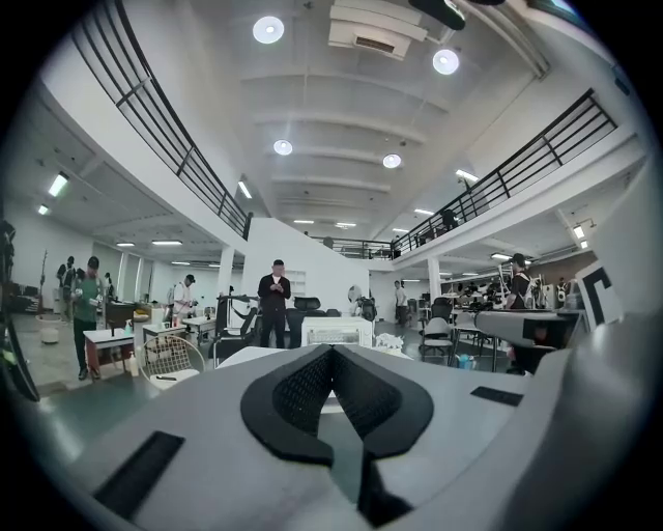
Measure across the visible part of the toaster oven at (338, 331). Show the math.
Physical span ~ 43.8 cm
Edges: (301, 330), (372, 332)
Apparent span = sqrt((372 - 301)**2 + (332 - 330)**2) = 71 px
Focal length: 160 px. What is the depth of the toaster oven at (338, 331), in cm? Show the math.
Depth = focal length * physical span / apparent span = 160 * 43.8 / 71 = 98.7 cm
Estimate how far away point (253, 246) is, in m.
4.80
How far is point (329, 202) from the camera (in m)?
8.06
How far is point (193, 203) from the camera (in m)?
2.28
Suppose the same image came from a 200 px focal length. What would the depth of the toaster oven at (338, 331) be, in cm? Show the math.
Depth = focal length * physical span / apparent span = 200 * 43.8 / 71 = 123.4 cm
